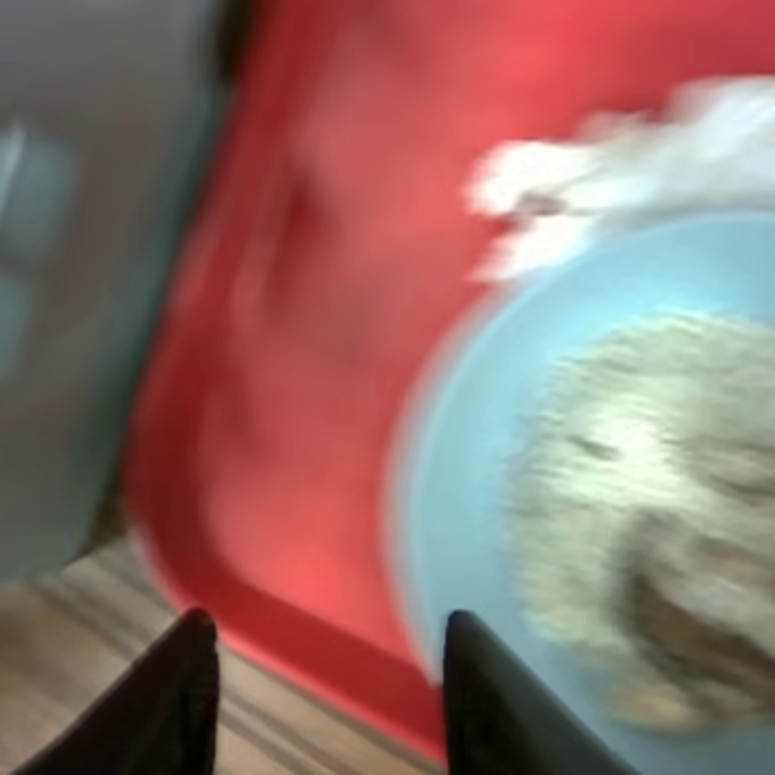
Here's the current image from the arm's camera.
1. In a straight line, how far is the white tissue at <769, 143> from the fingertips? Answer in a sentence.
From the end effector fingertips to the white tissue at <769, 143> it is 0.125 m.
